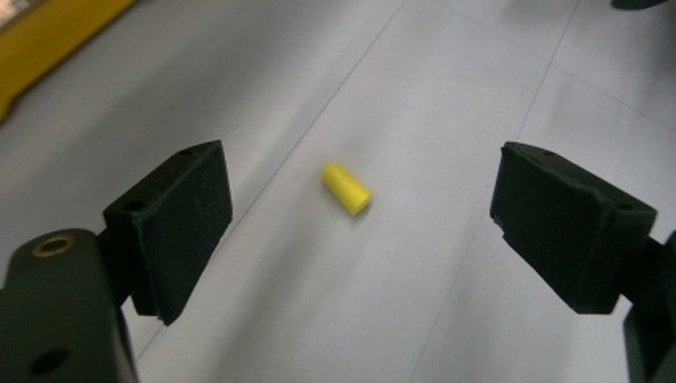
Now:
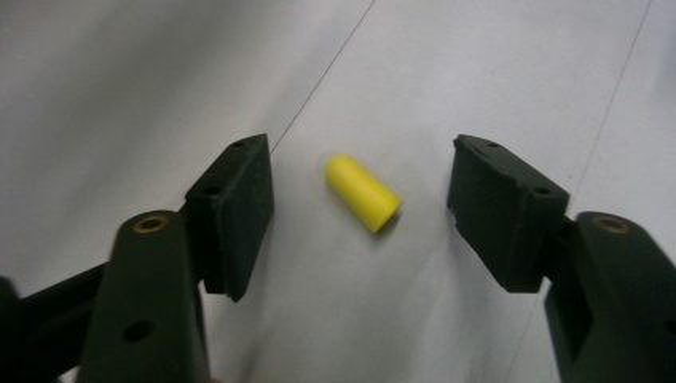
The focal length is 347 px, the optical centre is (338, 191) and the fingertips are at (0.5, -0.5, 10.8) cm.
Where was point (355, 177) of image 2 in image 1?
[341, 177]
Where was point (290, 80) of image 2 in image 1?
[298, 113]
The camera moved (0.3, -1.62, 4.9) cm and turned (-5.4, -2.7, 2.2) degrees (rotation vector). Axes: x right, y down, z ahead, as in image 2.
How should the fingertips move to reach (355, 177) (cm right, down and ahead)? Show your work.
Match in image 1: (341, 177)
Lens distortion: small
With the camera's turn undone = (341, 177) rotated by (5.4, 2.7, -2.2) degrees = (356, 144)
Disparity in y = 144 - 177 = -33 px
Pixels from centre = 144 - 191 = -47 px
Depth = (focal length · move down - pixels from centre · move ahead) / disparity = (347 · (-1.62) - (-47) · 4.9) / (-33) = (-562.14 - (-230.3)) / (-33) = -331.84 / (-33) = 10.1 cm
Right of the camera = (x - centre x) · depth / focal length = (355 - 338) · 10.1 / 347 = 0.5 cm
Down from the camera = (y - centre y) · depth / focal length = (177 - 191) · 10.1 / 347 = -0.4 cm
Offset = (right, down, depth) - fingertips = (0.5, -0.4, 10.1) - (0.5, -0.5, 10.8) = (0.0, 0.1, -0.7) cm
Would the fingertips close on that exact spot? yes
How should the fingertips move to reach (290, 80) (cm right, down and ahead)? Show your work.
Match in image 1: (298, 113)
Lens distortion: small
With the camera's turn undone = (298, 113) rotated by (5.4, 2.7, -2.2) degrees = (310, 80)
Disparity in x = 310 - 290 = 20 px
Pixels from centre = 310 - 338 = -28 px
Depth = (focal length · move right - pixels from centre · move ahead) / disparity = (347 · 0.3 - (-28) · 4.9) / 20 = (104.1 - (-137.2)) / 20 = 241.3 / 20 = 12.1 cm
Right of the camera = (x - centre x) · depth / focal length = (290 - 338) · 12.1 / 347 = -1.7 cm
Down from the camera = (y - centre y) · depth / focal length = (80 - 191) · 12.1 / 347 = -3.9 cm
Offset = (right, down, depth) - fingertips = (-1.7, -3.9, 12.1) - (0.5, -0.5, 10.8) = (-2.2, -3.4, 1.3) cm
Would the fingertips close on that exact spot? no
